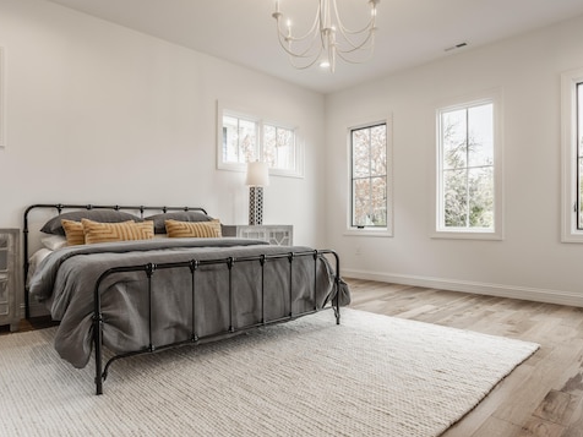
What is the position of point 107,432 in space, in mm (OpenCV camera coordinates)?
(-704, 816, 1458)

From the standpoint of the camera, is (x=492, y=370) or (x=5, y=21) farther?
(x=5, y=21)

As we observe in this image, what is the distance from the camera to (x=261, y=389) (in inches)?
73.3

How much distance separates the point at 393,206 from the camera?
17.2 feet

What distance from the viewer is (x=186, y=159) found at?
437cm

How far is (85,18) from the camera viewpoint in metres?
3.60

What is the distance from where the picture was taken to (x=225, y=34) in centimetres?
409

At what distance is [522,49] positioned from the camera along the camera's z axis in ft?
13.7

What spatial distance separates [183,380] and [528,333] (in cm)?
250

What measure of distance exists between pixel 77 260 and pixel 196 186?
241 centimetres

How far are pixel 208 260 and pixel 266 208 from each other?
296 centimetres

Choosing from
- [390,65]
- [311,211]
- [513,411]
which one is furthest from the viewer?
[311,211]

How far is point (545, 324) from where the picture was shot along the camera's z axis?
317 centimetres

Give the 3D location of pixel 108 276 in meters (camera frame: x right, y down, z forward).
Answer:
(-0.91, 0.29, 1.91)

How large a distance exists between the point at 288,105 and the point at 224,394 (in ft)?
14.6

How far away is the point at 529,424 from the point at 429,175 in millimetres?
3613

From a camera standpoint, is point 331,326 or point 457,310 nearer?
point 331,326

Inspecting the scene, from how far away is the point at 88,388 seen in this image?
183 cm

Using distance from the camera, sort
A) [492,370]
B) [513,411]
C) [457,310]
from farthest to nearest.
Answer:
[457,310]
[492,370]
[513,411]

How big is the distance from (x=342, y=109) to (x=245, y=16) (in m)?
2.47

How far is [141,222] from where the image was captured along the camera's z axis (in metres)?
3.46

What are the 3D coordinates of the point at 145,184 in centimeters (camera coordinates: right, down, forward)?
(-153, -36, 401)

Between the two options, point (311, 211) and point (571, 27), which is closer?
point (571, 27)
